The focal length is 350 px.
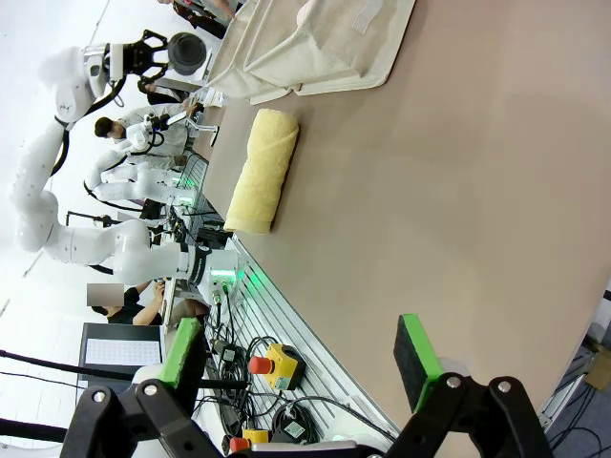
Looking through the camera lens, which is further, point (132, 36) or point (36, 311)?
point (132, 36)

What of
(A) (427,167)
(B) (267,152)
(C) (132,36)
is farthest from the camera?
(C) (132,36)

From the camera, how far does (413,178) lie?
33.7cm

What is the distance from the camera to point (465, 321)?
0.254m

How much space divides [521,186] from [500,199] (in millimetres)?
22

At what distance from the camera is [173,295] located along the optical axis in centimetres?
210.6

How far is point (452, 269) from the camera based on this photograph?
27.6cm

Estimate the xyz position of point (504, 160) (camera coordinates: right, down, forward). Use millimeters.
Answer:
(162, -61, 248)

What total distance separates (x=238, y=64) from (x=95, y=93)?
329mm

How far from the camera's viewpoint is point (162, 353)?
1243 millimetres

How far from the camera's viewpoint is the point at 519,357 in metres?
0.206

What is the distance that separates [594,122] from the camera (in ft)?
0.589

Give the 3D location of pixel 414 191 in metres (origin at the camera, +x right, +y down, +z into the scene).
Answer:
(0.107, -0.044, 0.332)

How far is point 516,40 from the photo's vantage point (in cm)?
24.2

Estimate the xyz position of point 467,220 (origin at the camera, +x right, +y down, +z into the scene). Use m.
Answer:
(0.136, -0.012, 0.272)

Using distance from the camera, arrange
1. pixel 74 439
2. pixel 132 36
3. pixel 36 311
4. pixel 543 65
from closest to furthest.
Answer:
pixel 74 439 < pixel 543 65 < pixel 36 311 < pixel 132 36

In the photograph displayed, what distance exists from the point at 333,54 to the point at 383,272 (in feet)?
0.829

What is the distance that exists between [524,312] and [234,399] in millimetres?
914

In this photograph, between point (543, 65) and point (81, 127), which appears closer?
point (543, 65)

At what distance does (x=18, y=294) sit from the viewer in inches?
139.38

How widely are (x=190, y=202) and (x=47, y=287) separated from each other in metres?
3.573

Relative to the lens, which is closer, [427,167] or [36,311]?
[427,167]

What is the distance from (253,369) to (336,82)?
554 mm
